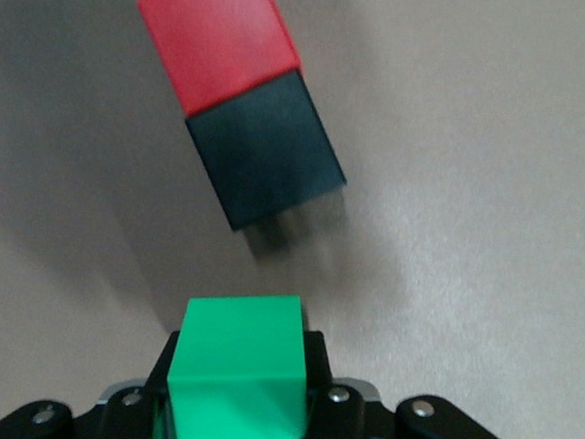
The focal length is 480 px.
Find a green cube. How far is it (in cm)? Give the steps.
Position in the image: (237, 402)
Endpoints: (169, 388), (305, 384)
Apparent span = √((305 − 169)² + (388 − 384)²) = 136 px
Real span ≈ 3.4 cm
Depth = focal length × real span / apparent span = 480 × 3.4 / 136 = 12.0 cm
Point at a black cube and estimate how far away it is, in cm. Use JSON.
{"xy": [267, 155], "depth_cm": 12.7}
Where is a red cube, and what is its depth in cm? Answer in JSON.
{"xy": [218, 28], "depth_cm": 12.2}
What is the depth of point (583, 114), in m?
0.156
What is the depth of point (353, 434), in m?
0.096
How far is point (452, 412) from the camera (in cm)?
10.7
